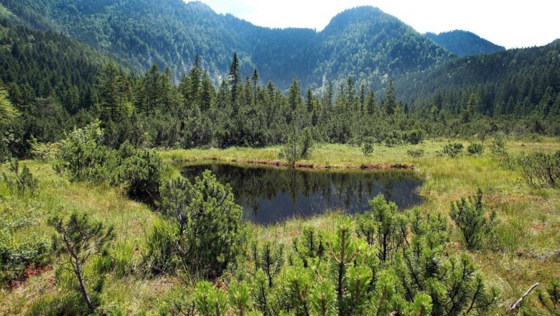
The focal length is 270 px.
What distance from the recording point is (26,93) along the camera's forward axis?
2221 inches

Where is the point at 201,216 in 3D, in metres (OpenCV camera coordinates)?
(-1.38, 1.03, 4.76)

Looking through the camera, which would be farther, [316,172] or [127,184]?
[316,172]

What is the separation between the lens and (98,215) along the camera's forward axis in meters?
7.12

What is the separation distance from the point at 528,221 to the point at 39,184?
13.9m

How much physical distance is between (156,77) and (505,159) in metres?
55.9

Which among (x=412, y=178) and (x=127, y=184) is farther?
(x=412, y=178)

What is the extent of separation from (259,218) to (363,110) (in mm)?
65605

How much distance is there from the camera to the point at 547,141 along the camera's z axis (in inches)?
1809

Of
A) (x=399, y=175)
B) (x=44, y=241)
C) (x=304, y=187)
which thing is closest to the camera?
(x=44, y=241)

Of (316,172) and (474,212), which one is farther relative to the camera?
(316,172)

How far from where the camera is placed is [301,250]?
241cm

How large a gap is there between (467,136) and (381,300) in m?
57.0

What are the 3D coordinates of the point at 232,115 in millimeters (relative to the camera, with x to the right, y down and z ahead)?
(-8242, -7487, 47406)

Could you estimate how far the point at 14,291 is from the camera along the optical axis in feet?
11.6

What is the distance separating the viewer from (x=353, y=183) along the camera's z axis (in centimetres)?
1891

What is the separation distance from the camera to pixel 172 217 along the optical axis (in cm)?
525

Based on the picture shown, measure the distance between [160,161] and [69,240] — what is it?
28.9 feet

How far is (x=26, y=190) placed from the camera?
7.30m

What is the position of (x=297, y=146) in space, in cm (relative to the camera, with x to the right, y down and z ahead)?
(176, -111, 2702)

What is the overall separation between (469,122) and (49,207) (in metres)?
77.2

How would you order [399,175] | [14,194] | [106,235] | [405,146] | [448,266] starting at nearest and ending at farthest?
[448,266] < [106,235] < [14,194] < [399,175] < [405,146]

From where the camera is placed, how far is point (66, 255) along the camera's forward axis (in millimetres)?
4277
